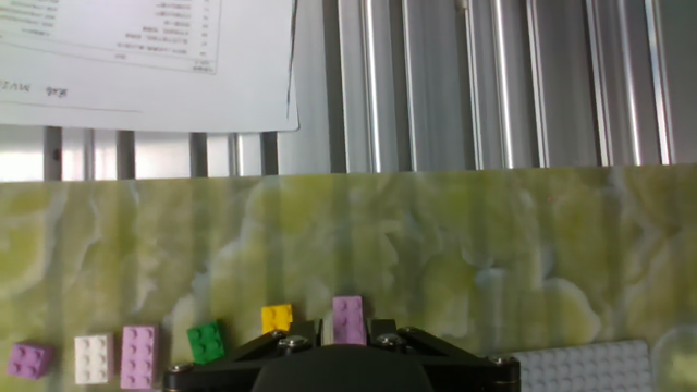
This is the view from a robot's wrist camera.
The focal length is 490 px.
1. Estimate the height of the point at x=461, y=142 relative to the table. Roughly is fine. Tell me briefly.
The point at x=461, y=142 is 0 cm above the table.
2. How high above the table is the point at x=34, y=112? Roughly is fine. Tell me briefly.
The point at x=34, y=112 is 2 cm above the table.
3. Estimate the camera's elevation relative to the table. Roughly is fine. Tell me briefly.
The lens's height over the table is 28 cm.
